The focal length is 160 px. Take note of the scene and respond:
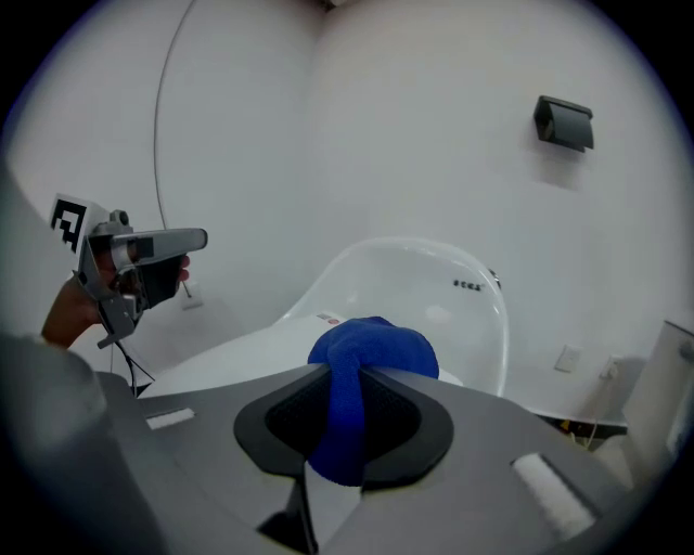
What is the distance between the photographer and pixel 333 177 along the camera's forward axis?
25.82 inches

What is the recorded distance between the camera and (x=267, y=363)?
8.56 inches

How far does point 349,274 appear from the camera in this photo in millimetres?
375

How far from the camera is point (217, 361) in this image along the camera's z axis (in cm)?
20.6

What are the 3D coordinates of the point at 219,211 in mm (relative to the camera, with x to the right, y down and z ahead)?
(-524, -272, 541)

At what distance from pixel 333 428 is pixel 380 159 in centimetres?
71.0

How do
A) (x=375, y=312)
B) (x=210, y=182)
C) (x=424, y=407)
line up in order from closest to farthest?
(x=424, y=407) → (x=375, y=312) → (x=210, y=182)

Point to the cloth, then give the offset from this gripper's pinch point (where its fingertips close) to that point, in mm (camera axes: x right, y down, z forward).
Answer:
[374, 347], offset (25, -6, -2)

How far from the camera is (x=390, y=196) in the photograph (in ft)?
1.772

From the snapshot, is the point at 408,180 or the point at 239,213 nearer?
the point at 408,180

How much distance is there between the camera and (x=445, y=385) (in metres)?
0.064

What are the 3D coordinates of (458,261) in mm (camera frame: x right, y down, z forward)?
(181, -27, 238)

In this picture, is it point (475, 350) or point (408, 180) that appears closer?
point (475, 350)

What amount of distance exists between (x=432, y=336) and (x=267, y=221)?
0.784m

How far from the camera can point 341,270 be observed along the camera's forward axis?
0.385 m

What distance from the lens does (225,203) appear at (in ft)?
1.798

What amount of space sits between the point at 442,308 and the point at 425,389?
0.718 feet

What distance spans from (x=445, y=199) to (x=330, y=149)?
548 millimetres
